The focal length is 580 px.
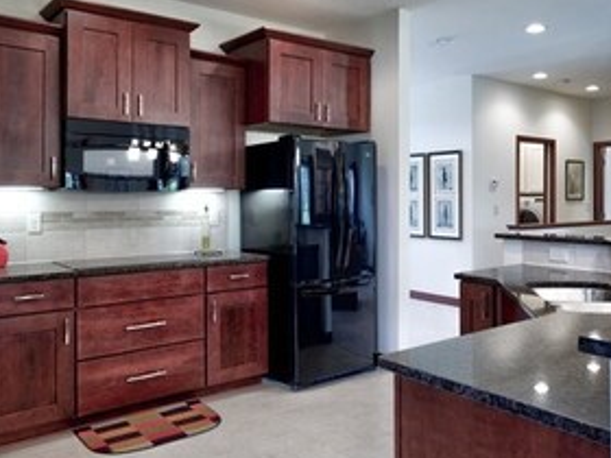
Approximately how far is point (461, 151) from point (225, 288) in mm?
4035

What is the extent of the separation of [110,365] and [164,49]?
1.96 meters

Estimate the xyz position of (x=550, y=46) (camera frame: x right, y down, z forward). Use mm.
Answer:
(2397, -1769, 5317)

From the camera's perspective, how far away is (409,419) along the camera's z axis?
1383 millimetres

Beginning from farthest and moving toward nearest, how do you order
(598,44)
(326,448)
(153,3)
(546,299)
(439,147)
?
(439,147) > (598,44) > (153,3) > (326,448) > (546,299)

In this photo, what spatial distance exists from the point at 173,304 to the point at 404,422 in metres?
2.51

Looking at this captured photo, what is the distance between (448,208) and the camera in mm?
7044

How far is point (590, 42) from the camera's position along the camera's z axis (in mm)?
5104

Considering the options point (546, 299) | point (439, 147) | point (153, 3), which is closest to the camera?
point (546, 299)

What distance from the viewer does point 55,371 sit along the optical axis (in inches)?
131

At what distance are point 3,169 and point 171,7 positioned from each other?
64.8 inches

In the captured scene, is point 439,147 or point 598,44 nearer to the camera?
point 598,44

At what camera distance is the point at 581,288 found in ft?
8.84

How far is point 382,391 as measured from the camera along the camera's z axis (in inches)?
155

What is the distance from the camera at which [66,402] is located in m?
3.35

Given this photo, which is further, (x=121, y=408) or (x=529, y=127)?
(x=529, y=127)

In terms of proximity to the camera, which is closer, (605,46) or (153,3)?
(153,3)

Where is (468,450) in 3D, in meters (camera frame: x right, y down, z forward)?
(0.36, 0.48, 1.25)

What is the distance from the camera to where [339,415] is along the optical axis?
11.6ft

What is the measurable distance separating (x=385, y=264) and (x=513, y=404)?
3.30m

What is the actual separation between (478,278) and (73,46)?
265cm

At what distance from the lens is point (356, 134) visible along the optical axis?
4.58 m

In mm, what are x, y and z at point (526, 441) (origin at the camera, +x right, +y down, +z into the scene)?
(446, 420, 1130)
